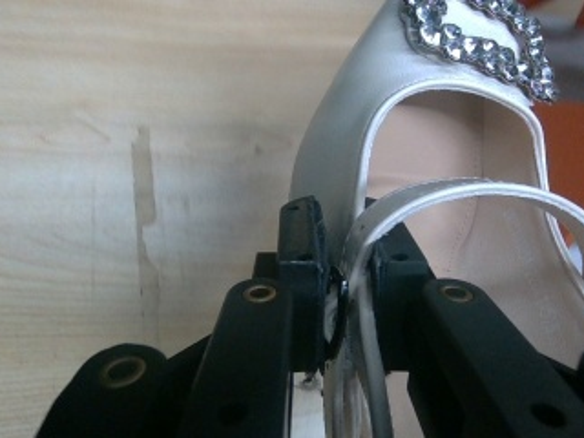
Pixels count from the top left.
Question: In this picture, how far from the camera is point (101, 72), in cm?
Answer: ~21.5 centimetres

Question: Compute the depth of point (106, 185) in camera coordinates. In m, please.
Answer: ~0.199 metres

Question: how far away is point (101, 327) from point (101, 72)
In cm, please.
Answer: ~13.5 centimetres

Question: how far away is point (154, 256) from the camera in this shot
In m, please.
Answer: ~0.196 metres

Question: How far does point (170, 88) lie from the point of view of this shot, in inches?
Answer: ~8.8 inches

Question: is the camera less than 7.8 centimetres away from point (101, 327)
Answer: no

